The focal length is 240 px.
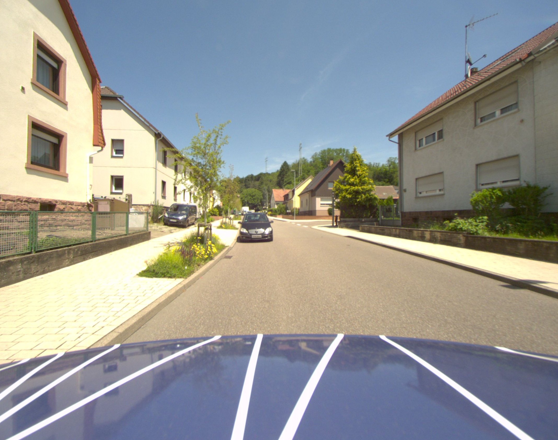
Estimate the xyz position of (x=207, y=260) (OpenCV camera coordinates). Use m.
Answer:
(-2.22, 1.24, 7.12)

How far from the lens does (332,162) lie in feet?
142

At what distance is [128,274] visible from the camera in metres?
5.67

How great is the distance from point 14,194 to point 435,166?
19.1m

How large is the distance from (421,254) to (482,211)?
357 centimetres

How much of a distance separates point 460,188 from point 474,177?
870 millimetres

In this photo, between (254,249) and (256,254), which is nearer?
(256,254)

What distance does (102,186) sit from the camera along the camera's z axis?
55.4 feet

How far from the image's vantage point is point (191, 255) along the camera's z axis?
22.9 feet

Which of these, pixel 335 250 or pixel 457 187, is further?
pixel 457 187

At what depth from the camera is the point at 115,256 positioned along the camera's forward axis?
751cm

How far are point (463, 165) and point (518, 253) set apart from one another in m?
7.09

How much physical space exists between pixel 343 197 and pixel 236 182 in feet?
30.3

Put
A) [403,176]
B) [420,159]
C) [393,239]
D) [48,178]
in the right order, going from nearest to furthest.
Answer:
1. [48,178]
2. [393,239]
3. [420,159]
4. [403,176]

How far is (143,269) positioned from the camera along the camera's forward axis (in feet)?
20.5

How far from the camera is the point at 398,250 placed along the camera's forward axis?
375 inches

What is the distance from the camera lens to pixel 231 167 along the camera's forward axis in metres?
21.5

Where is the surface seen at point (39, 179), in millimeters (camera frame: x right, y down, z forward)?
(-8222, -1397, 7485)

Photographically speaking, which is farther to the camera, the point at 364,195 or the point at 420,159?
the point at 364,195

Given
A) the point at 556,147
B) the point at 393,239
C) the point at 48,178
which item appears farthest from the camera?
the point at 393,239

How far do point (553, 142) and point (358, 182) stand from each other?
1138cm

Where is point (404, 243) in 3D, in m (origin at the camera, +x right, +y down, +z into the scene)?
(5.70, 1.07, 11.51)

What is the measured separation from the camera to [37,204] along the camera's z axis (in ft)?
24.3
